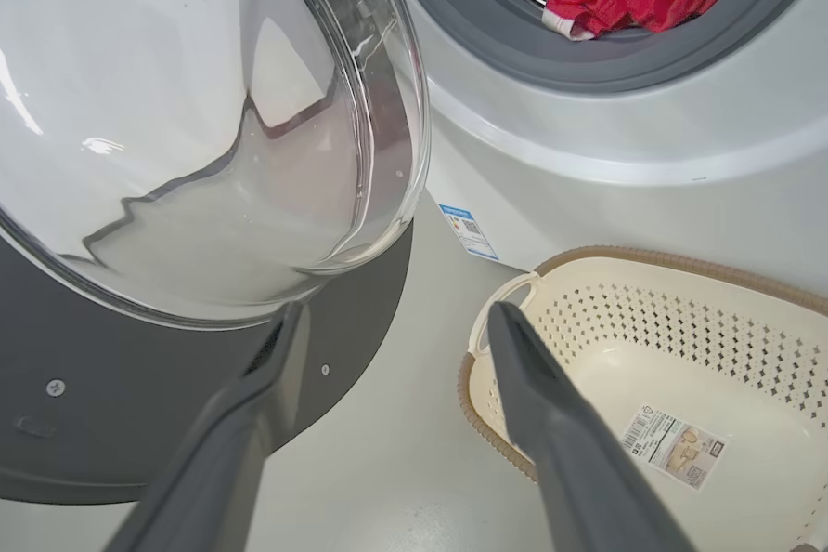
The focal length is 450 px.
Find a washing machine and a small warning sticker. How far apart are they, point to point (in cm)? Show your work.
Washing machine: pixel (750, 140), depth ≈ 30.3 cm
Small warning sticker: pixel (664, 442), depth ≈ 45.1 cm
Offset across the image ≈ 26.3 cm
Depth offset = 45.1 - 30.3 = 14.8 cm
Total distance = √(offset across the image² + depth offset²) = √(26.3² + 14.8²) = 30.2 cm
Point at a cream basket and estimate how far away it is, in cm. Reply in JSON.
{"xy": [679, 335], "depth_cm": 47.4}
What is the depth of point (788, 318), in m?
0.36
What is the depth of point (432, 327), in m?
0.73
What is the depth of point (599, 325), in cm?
53.7
